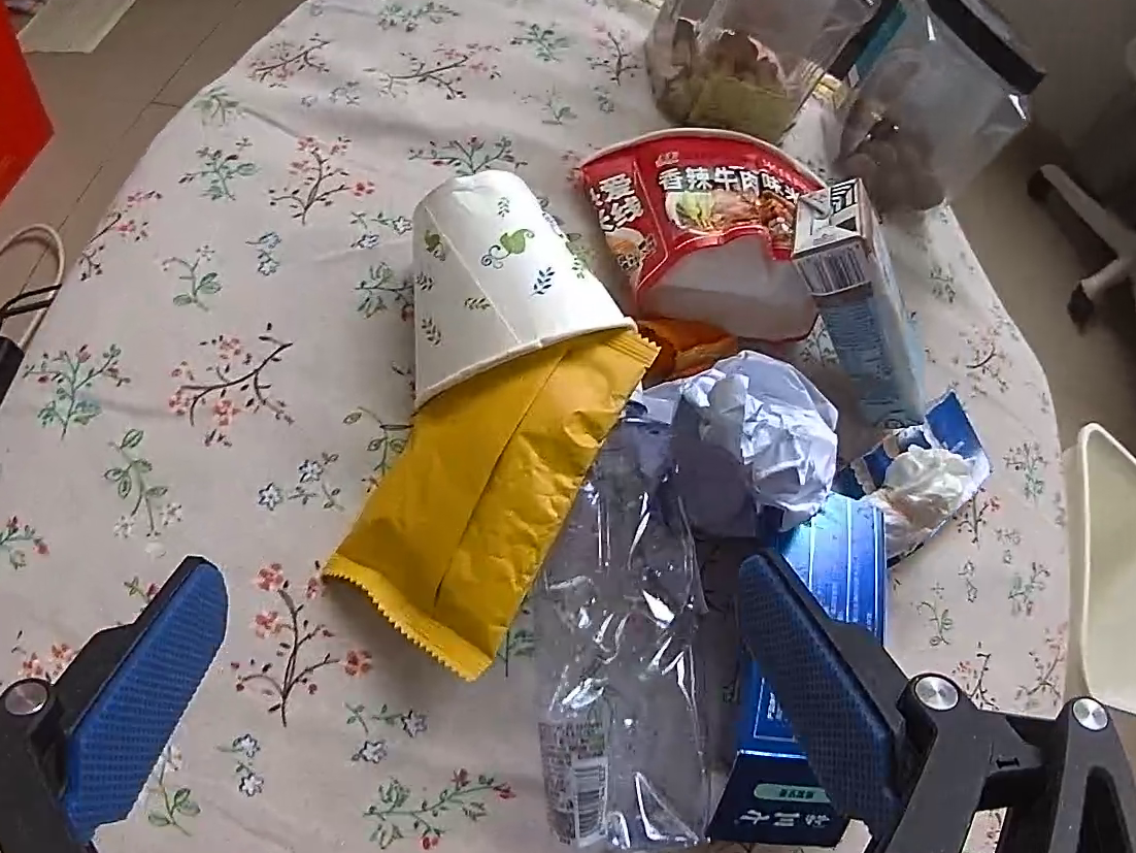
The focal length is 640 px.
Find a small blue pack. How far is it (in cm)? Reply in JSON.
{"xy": [772, 800], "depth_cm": 16.6}
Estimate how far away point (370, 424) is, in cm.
25.0
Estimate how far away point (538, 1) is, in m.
0.376
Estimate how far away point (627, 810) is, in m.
0.167
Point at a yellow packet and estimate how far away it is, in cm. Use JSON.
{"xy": [445, 549], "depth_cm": 19.9}
